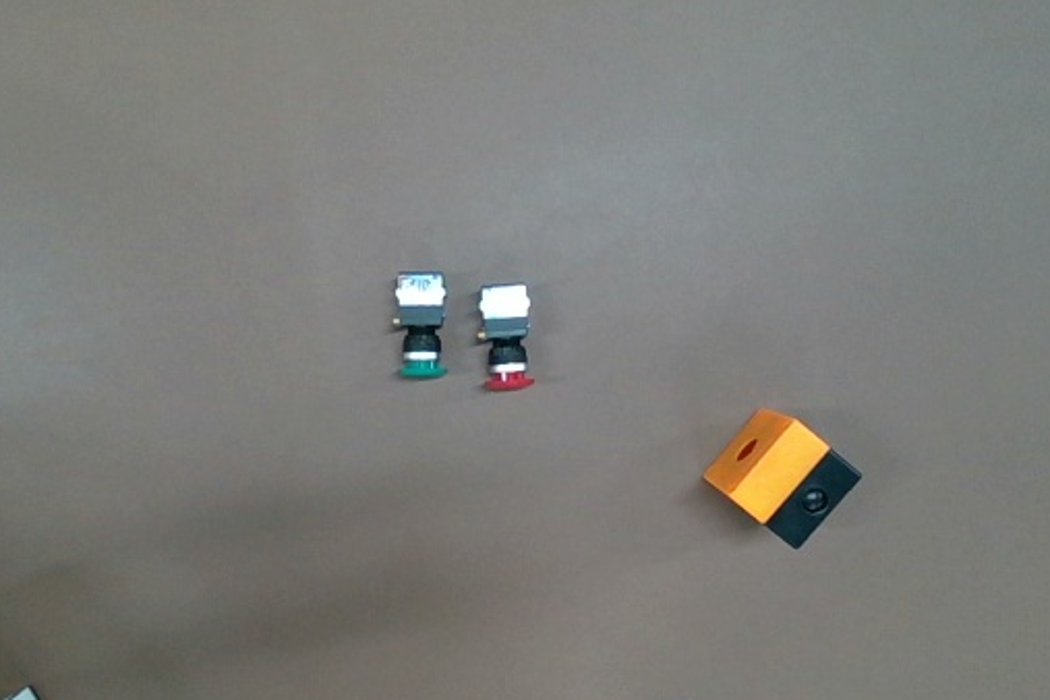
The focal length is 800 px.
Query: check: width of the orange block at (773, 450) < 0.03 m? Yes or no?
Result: No.
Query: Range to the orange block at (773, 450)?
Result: 56.0 cm.
